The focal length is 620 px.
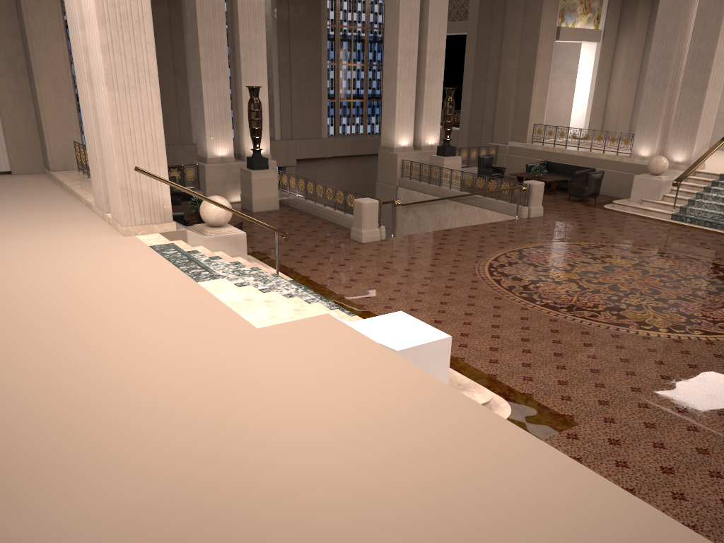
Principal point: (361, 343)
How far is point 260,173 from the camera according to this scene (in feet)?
48.3

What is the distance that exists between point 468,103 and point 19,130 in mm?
14936

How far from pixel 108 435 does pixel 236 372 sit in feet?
3.75

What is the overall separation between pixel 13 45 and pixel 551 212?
1247 cm

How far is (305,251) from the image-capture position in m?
11.8

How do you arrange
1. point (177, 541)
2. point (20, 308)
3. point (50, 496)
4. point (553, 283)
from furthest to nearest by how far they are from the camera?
point (553, 283) → point (20, 308) → point (50, 496) → point (177, 541)

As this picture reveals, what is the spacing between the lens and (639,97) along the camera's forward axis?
2269 centimetres

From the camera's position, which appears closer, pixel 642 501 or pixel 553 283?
pixel 642 501

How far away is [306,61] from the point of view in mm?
23038

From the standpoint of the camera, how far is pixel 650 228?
46.6 feet

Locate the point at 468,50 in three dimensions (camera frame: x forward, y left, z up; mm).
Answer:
(21791, -3722, 10231)

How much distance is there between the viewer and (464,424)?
426 centimetres

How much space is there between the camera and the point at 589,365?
745 cm

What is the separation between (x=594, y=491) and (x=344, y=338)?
2642 mm

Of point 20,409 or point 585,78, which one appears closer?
point 20,409

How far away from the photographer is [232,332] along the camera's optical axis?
18.5 ft

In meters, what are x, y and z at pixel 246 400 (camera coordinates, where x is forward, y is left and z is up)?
(4.51, 0.84, -0.42)

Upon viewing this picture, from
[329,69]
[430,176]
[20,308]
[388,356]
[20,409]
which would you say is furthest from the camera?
[329,69]

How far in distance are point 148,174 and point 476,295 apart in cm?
504

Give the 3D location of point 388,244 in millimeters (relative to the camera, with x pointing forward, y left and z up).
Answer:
(12398, -528, 1951)

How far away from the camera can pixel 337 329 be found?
19.0 ft

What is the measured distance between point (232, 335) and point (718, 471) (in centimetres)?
447

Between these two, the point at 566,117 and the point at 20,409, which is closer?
the point at 20,409
